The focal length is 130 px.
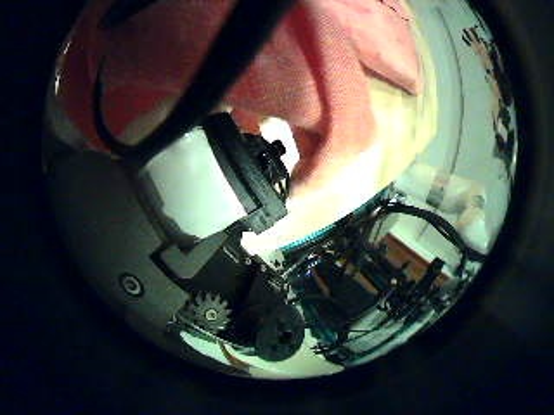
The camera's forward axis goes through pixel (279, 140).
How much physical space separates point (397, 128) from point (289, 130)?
20.3 centimetres

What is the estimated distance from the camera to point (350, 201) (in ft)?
0.540

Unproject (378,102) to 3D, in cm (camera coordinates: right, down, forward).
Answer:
(13.2, -4.9, 14.4)

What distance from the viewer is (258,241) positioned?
0.418 feet

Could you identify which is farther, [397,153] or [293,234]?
[397,153]

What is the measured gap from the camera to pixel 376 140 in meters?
0.156

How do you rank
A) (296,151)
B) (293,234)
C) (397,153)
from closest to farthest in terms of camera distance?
(296,151)
(293,234)
(397,153)

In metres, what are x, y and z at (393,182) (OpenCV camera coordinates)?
(0.315, 0.117, 0.274)

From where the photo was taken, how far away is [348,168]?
0.146 m

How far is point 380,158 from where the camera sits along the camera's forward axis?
0.168m

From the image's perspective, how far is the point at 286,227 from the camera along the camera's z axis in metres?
0.135

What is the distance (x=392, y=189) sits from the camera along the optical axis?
282mm

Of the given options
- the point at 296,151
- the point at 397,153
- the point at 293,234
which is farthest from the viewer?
the point at 397,153

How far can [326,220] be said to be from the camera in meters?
0.156

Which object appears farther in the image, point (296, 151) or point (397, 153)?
point (397, 153)

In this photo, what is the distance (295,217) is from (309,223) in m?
0.029

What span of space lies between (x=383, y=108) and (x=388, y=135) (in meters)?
0.048

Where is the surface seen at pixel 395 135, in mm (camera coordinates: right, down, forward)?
(199, -7, 176)

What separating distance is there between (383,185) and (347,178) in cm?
12.4

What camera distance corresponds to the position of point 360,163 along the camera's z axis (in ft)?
0.501

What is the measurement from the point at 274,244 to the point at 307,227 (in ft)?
0.156

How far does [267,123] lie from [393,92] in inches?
8.07
